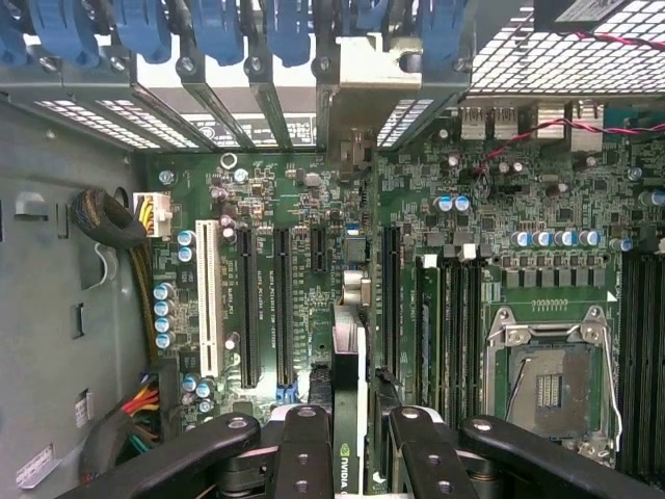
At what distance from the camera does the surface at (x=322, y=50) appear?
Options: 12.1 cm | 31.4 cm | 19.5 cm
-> 12.1 cm
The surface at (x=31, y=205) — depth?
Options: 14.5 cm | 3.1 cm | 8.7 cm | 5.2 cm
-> 14.5 cm
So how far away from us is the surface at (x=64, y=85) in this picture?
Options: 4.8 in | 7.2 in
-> 4.8 in
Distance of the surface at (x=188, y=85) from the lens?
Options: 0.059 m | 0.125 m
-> 0.125 m
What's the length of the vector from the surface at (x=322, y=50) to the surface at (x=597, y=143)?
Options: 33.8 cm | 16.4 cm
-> 16.4 cm
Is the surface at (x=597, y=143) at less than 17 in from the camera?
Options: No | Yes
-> Yes
